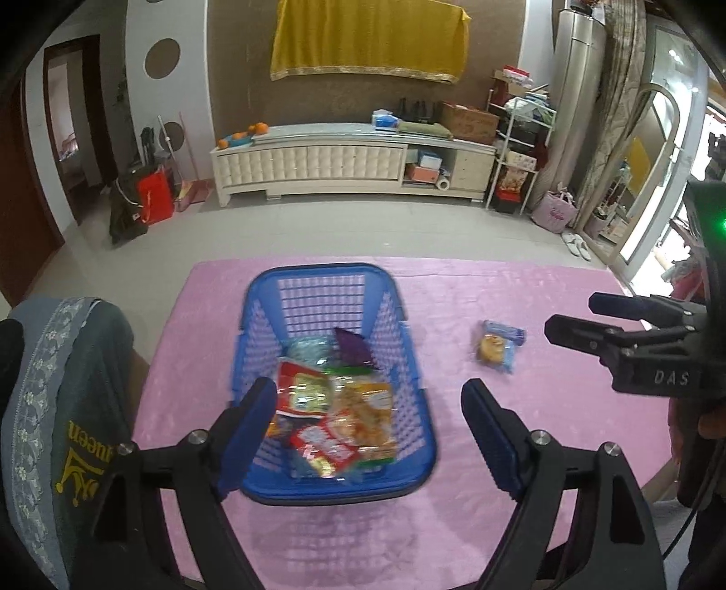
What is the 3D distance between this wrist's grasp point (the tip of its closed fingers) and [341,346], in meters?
0.242

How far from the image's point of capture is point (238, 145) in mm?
1229

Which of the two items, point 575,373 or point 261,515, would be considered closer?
point 261,515

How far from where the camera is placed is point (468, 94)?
1.353 metres

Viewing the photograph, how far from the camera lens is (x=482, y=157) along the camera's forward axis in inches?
55.75

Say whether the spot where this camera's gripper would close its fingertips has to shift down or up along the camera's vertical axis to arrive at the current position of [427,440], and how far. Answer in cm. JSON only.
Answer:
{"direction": "down", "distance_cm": 8.1}

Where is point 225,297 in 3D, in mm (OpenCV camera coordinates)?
(-252, -13, 448)

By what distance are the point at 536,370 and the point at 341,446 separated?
0.350 metres

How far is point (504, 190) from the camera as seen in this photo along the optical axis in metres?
1.538

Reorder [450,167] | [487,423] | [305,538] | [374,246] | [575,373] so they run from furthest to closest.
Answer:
[450,167] > [374,246] > [575,373] > [305,538] > [487,423]

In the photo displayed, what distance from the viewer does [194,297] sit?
1.444 ft

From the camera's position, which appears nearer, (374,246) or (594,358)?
(594,358)

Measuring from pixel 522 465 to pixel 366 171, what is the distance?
161.5 centimetres

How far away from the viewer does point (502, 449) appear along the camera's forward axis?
7.2 cm

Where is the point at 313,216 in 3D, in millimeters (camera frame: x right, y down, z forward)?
(-286, -475, 1411)

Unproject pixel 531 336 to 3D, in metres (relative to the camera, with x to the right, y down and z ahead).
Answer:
(0.300, 0.058, 0.442)

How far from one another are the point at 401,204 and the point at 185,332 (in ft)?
4.684

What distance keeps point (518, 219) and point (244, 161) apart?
1.754m

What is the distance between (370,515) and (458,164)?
1.714 metres

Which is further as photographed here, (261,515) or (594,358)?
(594,358)

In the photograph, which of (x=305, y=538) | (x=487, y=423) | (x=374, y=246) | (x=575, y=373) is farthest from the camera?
(x=374, y=246)

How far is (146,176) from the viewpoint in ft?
3.709

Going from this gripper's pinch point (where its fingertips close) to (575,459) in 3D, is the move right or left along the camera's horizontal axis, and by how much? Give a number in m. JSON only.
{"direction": "right", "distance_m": 0.065}

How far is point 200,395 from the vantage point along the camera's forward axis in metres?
0.326

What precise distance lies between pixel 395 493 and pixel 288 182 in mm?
1583

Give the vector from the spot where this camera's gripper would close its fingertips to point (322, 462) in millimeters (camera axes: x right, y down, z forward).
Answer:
(-41, 111, 95)

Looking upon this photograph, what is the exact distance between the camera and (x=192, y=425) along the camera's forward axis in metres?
0.295
